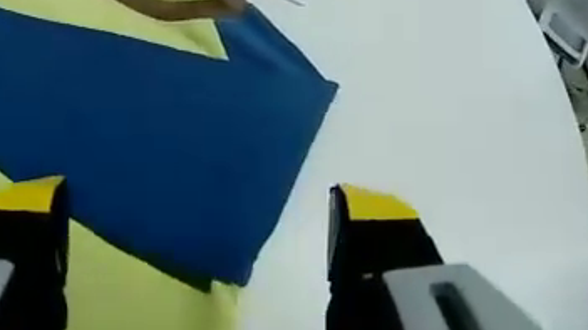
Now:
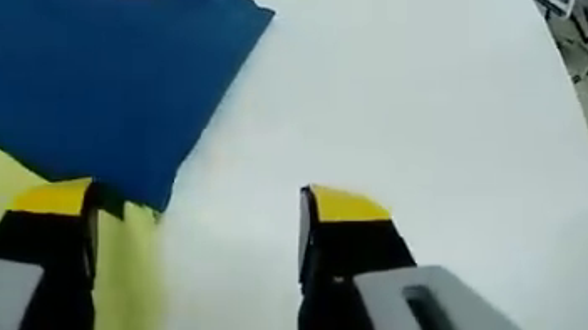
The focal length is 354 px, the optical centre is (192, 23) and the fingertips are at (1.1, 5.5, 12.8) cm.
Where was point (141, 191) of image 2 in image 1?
[225, 271]
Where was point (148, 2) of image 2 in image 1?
[219, 67]
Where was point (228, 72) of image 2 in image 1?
[300, 150]
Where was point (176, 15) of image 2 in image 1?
[247, 85]
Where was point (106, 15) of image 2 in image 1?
[174, 78]
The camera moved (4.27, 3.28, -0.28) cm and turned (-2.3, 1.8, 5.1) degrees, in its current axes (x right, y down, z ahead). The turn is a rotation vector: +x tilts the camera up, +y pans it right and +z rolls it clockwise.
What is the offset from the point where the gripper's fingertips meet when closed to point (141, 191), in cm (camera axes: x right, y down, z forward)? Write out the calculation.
Same point in image 1: (225, 271)
Lens distortion: too large to triangulate
Estimated depth ≈ 14.3 cm
Right of the camera ≈ -2.2 cm
Down from the camera ≈ 7.5 cm
Offset = (right, down, depth) − fingertips = (-2.2, 7.5, 14.3) − (1.1, 5.5, 12.8) = (-3.3, 2.0, 1.5) cm
Would the fingertips close on that exact spot? no
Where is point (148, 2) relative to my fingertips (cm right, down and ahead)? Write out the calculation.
Same point in image 1: (219, 67)
Lens distortion: small
With the camera's turn undone = (219, 67) rotated by (2.3, -1.8, -5.1) degrees = (211, 51)
Disparity in x = 211 − 148 = 63 px
Pixels from centre = 211 − 192 = 19 px
Depth = (focal length × move right − pixels from centre × move ahead) ÷ disparity = (354 × 4.27 − 19 × (-0.28)) ÷ 63 = (1511.58 − (-5.32)) ÷ 63 = 1516.9 ÷ 63 = 24.1 cm
Right of the camera = (x − centre x) × depth ÷ focal length = (148 − 192) × 24.1 ÷ 354 = -3.0 cm
Down from the camera = (y − centre y) × depth ÷ focal length = (2 − 23) × 24.1 ÷ 354 = -1.4 cm
Offset = (right, down, depth) − fingertips = (-3.0, -1.4, 24.1) − (1.1, 5.5, 12.8) = (-4.1, -6.9, 11.3) cm
Would the fingertips close on that exact spot? no
